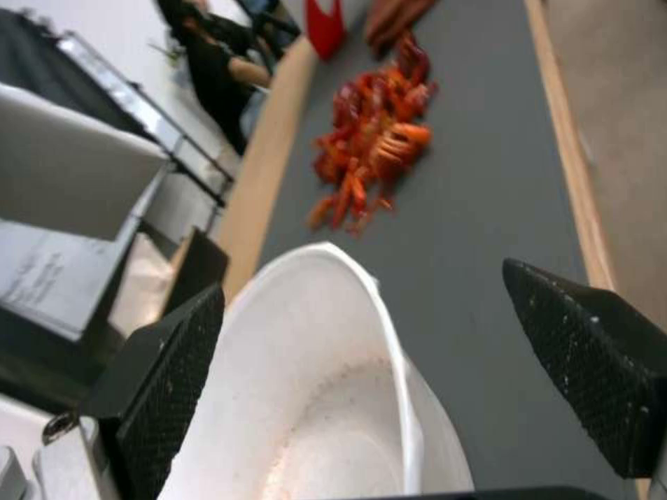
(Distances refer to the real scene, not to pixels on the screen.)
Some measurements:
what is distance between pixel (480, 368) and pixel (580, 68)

roughly 58.2 inches

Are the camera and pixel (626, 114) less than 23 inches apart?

no

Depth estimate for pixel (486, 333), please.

roughly 9.3 inches

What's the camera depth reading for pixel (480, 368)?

roughly 9.0 inches

